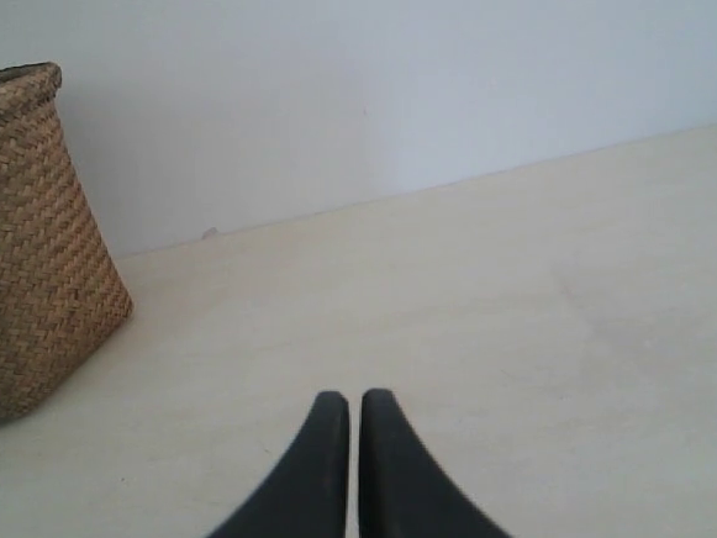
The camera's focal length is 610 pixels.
Q: What's the sideways correction so the jaws line up with the wicker basket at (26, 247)? Report lengths in m. Leave out the unit. Count right as positive.
A: -0.249
Q: How far past the fingertips, in the pointing direction, is the wicker basket? Report lengths in m. Leave out the unit.
A: 0.350
